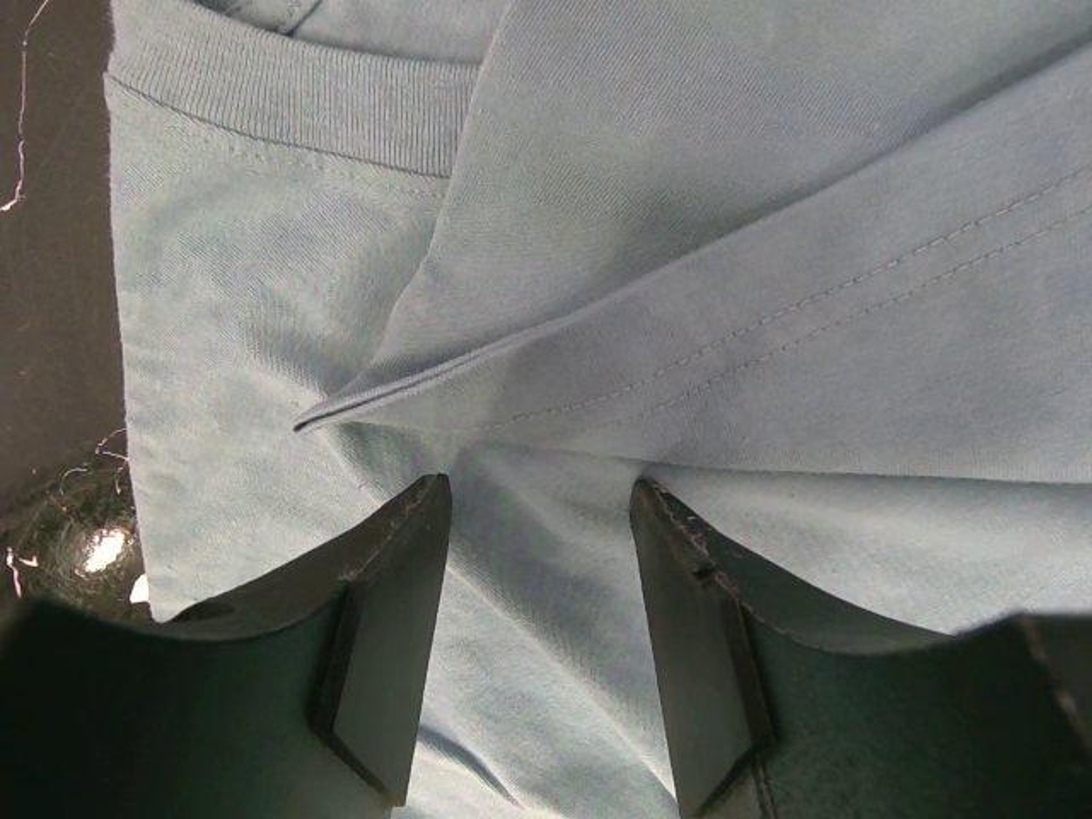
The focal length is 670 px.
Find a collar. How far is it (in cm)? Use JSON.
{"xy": [292, 101], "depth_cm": 13.8}
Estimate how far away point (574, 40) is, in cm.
12.3
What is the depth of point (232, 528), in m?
0.178
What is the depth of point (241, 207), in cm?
14.9
